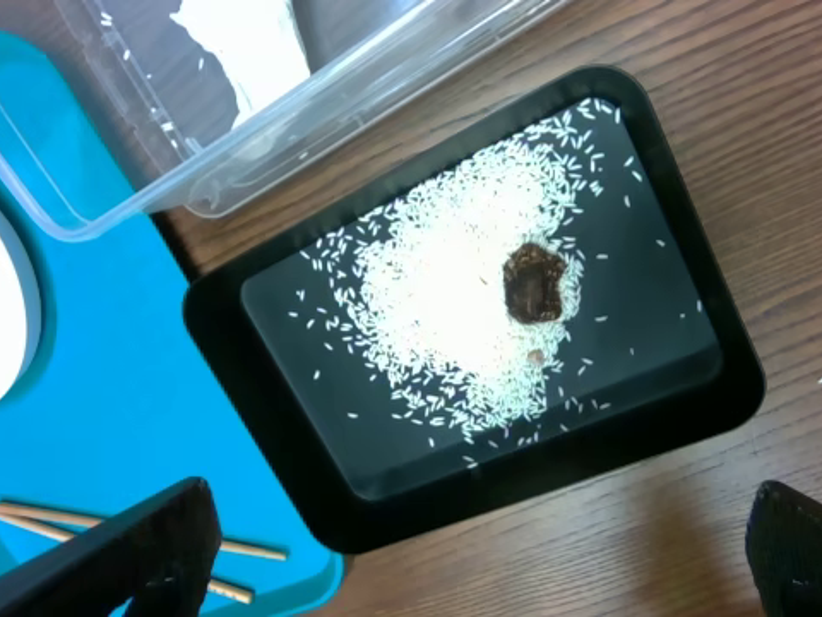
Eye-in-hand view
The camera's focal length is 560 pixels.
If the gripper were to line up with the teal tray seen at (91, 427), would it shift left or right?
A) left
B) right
A

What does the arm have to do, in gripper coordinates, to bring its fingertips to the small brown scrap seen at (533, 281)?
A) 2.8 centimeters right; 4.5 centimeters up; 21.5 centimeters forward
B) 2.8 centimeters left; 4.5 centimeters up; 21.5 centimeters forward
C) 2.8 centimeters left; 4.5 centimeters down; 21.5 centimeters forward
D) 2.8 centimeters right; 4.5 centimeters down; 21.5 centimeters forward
D

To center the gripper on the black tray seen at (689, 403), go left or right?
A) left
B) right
B

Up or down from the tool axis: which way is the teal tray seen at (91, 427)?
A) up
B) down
B

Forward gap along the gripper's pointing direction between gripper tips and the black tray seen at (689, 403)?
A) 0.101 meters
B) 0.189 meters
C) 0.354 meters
B

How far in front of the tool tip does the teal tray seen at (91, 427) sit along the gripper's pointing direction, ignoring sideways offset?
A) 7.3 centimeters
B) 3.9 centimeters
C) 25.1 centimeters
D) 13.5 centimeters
C

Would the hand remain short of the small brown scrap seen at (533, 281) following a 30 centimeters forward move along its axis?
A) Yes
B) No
B

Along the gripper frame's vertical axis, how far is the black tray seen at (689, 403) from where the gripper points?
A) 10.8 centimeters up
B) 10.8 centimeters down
B

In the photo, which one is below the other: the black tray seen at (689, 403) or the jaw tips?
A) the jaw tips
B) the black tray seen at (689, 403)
A

